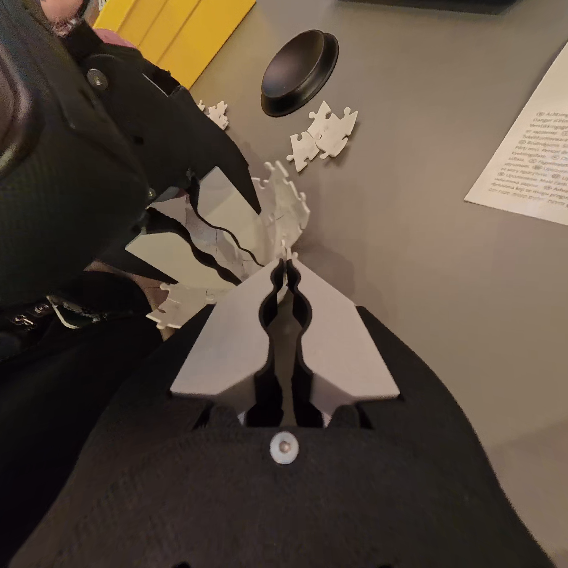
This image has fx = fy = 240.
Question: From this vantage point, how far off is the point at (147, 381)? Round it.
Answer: Close to 3 inches.

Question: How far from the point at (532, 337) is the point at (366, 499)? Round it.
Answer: Estimated: 5 inches.

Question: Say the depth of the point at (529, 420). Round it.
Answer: Roughly 4 inches.

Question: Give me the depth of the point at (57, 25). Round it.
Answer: Maybe 32 inches.

